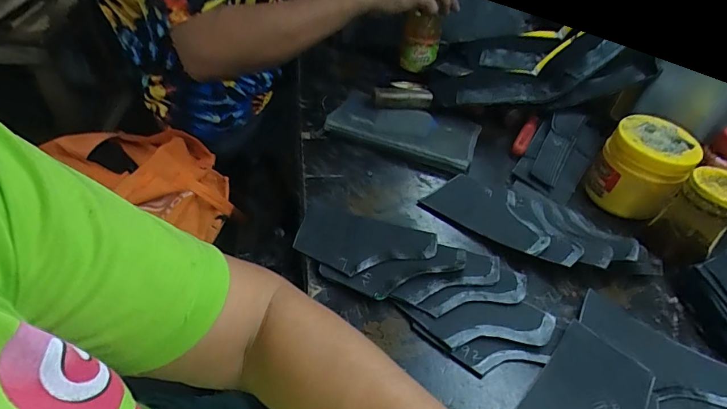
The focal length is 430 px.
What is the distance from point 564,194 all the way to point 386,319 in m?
0.284

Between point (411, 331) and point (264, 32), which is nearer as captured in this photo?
point (411, 331)

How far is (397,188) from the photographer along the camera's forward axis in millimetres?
532

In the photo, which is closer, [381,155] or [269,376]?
[269,376]

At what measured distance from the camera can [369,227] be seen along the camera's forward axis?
0.470 meters

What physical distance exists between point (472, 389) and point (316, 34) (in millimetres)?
512

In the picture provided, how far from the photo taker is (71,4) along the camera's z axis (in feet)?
5.318

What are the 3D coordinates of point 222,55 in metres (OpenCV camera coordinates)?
(-0.205, -0.216, 0.633)

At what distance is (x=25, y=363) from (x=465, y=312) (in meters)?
0.321

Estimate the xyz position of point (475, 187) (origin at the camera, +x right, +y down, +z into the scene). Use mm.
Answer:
(138, -21, 525)

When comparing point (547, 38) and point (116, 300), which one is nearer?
point (116, 300)

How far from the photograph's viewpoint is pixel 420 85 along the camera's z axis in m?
0.656

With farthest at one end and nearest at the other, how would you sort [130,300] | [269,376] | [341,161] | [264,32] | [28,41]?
1. [28,41]
2. [264,32]
3. [341,161]
4. [269,376]
5. [130,300]

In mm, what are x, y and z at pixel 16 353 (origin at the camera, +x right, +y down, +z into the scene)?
(-133, 57, 167)

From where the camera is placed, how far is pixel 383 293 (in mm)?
402

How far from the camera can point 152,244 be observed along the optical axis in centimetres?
23.6

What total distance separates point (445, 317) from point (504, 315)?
5.5cm

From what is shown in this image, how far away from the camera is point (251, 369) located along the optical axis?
28.1 cm

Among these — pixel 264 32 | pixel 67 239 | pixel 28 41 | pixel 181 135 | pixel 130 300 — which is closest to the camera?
pixel 67 239

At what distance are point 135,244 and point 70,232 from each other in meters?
0.033

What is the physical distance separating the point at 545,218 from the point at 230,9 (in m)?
0.507

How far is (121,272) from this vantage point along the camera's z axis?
0.219 meters

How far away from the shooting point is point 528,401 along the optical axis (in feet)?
1.134
